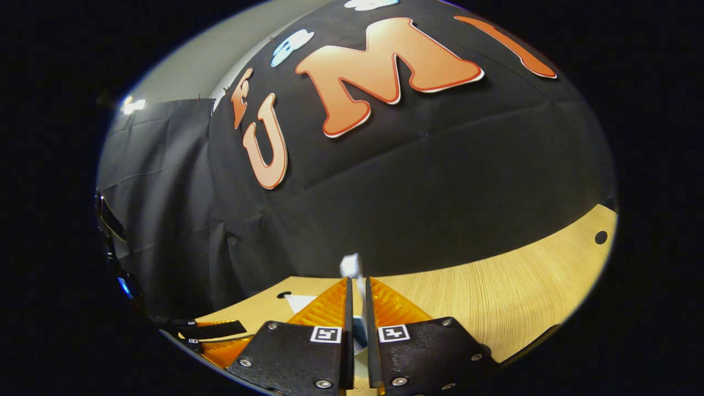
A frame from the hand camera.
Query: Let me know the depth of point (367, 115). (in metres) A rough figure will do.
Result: 0.30
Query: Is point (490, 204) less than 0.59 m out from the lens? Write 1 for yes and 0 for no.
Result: 1
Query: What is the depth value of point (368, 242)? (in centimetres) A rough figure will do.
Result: 38
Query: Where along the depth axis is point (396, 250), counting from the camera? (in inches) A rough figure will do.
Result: 14
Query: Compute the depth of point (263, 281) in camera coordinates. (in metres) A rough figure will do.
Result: 0.65
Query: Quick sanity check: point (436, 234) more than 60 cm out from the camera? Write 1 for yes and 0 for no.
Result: 0
